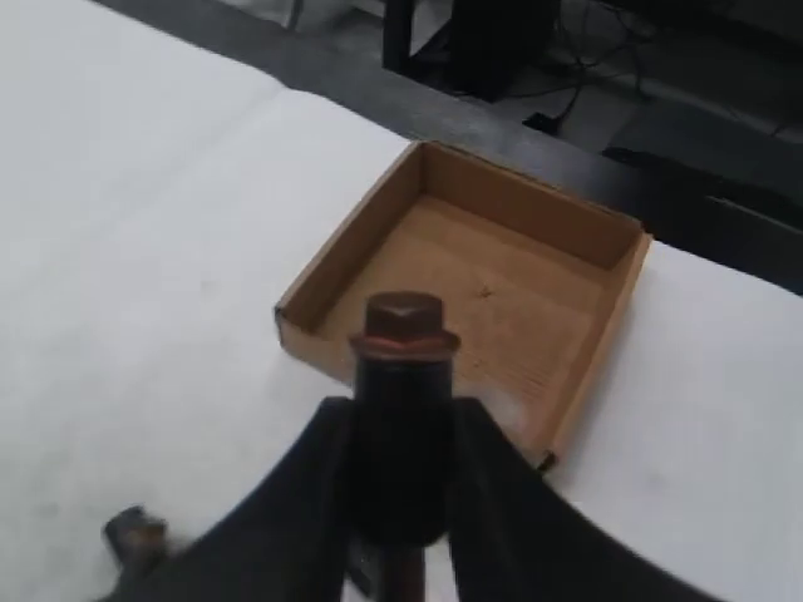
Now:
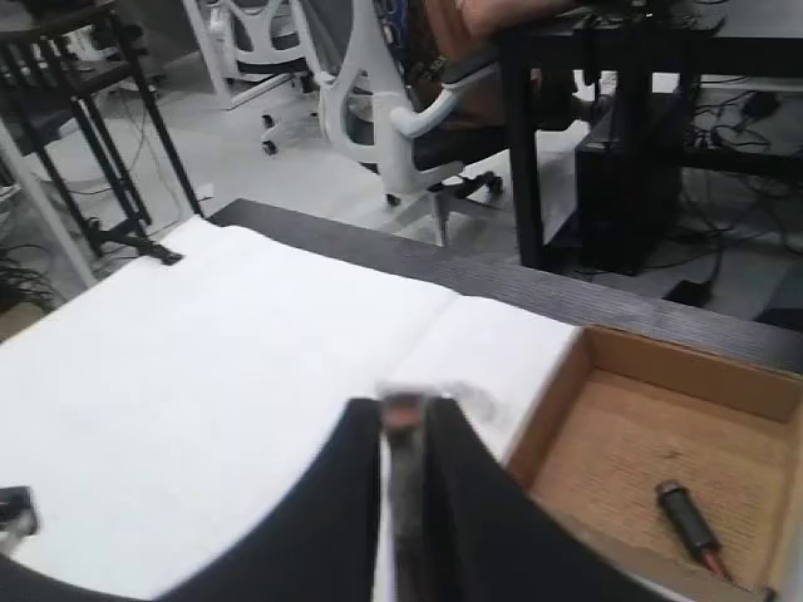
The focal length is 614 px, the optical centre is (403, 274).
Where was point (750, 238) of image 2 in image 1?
[609, 78]
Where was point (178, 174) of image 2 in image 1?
out of view
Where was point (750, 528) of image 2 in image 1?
[549, 376]
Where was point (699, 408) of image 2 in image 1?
[524, 246]
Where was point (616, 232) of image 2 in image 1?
[485, 50]
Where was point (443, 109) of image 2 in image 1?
out of view
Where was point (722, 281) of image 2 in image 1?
[573, 117]
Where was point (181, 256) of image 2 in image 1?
out of view
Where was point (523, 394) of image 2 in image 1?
[339, 213]
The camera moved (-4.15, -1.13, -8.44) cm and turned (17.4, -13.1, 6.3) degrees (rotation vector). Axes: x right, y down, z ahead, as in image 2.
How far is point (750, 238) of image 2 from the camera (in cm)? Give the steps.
Match in image 1: (609, 78)
Lens distortion: small
Corrected for the turn = (609, 78) rotated by (-17.4, 13.1, -6.3) degrees = (750, 231)
Disparity in y = 231 − 238 = -7 px, too small to triangulate
Depth by eye ≈ 179.2 cm
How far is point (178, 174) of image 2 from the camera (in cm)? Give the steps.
Match in image 1: out of view, so can't triangulate
Depth by eye ≈ 223.7 cm
